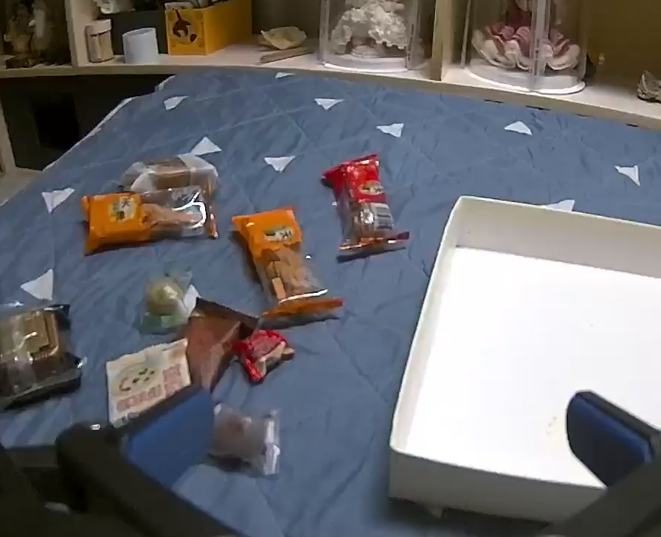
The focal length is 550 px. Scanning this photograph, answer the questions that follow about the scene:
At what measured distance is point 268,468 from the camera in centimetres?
31.1

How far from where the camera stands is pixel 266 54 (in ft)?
2.976

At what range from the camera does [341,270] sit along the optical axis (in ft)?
1.555

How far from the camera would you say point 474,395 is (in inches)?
14.02

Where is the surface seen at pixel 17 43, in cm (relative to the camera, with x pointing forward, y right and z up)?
(109.7, -77.8, 53.9)

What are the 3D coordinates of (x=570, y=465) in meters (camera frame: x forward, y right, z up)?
(0.303, 0.147, -0.124)

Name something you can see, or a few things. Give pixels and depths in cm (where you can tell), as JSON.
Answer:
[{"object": "empty white box", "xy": [600, 342], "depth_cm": 38.5}, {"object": "small clear packet", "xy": [244, 438]}]

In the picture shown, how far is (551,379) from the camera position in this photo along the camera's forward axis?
0.361m

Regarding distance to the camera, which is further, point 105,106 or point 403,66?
point 105,106

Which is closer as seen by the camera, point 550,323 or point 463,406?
point 463,406

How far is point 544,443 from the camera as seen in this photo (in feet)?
1.046

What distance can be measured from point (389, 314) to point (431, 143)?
0.910 feet

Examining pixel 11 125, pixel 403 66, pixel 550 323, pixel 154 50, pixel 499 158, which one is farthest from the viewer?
pixel 11 125

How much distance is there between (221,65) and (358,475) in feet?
2.482

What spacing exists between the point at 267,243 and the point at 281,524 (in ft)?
0.792

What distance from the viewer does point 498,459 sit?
12.31 inches

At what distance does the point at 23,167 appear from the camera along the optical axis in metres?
1.218

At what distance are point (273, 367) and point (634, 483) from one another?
1.092ft
